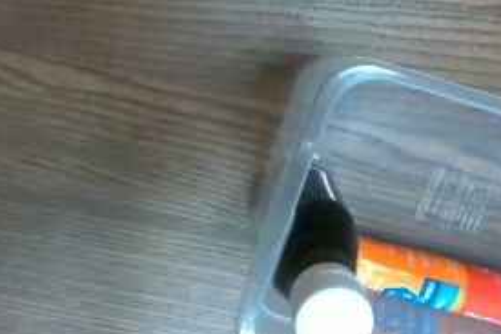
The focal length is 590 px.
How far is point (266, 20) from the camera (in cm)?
31.1
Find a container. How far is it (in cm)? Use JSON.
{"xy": [480, 179], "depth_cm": 33.9}
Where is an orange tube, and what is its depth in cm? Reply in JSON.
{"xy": [419, 276], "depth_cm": 31.5}
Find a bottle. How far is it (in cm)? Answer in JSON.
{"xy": [317, 283], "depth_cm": 22.3}
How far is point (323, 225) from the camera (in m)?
0.261
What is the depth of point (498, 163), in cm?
33.8
